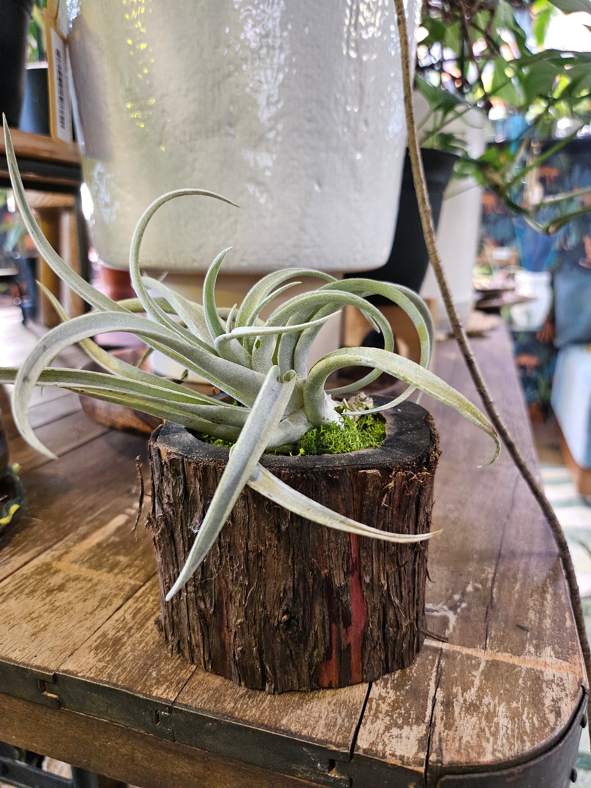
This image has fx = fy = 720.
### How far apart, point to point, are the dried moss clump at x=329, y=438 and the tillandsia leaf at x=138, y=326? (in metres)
About 0.109 m.

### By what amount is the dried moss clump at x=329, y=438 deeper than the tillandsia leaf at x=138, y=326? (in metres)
About 0.055 m.

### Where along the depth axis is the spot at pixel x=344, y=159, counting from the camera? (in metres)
About 0.489 m.

